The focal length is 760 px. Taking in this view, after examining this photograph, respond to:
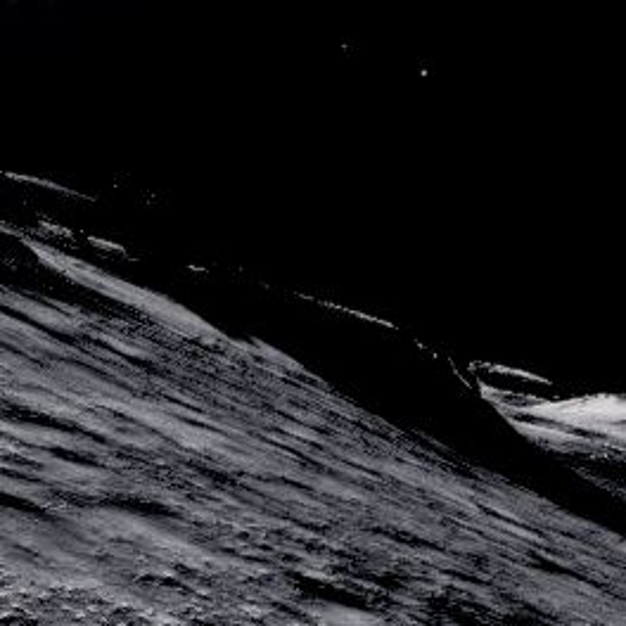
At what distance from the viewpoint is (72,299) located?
20.4 metres

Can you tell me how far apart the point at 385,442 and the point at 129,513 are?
1426 centimetres

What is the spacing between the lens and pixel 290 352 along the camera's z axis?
117 ft

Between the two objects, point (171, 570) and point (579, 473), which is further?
point (579, 473)

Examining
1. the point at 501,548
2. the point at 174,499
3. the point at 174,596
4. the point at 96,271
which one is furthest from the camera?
the point at 96,271

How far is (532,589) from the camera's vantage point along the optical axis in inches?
454

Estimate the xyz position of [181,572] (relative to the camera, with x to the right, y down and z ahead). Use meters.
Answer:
(-1.18, 2.32, 6.45)

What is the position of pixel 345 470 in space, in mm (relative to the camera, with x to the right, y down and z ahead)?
(616, 3081, 14386)

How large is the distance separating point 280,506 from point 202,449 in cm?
181

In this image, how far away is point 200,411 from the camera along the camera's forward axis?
13.9m

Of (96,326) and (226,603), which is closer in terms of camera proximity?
(226,603)

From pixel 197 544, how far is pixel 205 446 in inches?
162

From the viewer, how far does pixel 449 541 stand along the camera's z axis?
1228 centimetres

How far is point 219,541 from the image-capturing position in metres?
7.62

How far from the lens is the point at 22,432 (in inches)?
329

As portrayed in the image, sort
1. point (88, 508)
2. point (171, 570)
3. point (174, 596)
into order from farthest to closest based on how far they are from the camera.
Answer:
point (88, 508) > point (171, 570) > point (174, 596)

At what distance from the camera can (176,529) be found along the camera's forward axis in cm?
744

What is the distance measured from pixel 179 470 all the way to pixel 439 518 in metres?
6.28

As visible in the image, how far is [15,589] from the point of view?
16.3 feet

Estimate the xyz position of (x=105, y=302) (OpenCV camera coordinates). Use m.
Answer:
(-6.12, -0.17, 22.82)

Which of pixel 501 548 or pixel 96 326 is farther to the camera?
pixel 96 326

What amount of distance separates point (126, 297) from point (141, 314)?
13.8 feet

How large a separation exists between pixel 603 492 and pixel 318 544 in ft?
121
